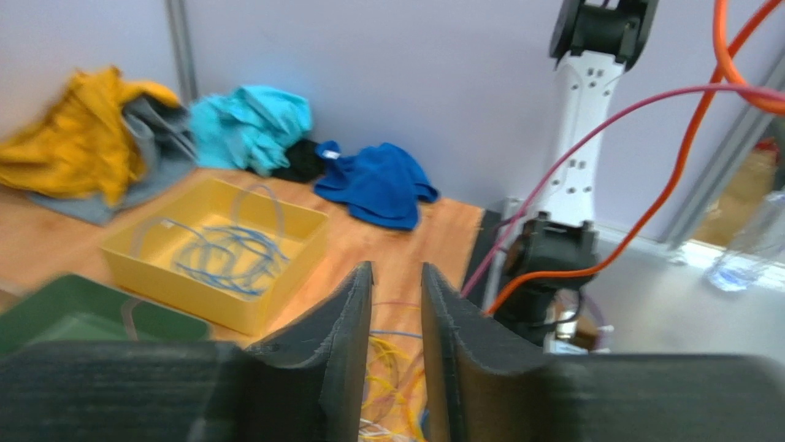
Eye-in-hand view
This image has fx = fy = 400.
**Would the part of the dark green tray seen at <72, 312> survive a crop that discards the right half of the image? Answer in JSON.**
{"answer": "yes"}

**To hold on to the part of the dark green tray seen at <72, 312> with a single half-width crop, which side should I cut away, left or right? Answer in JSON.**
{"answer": "right"}

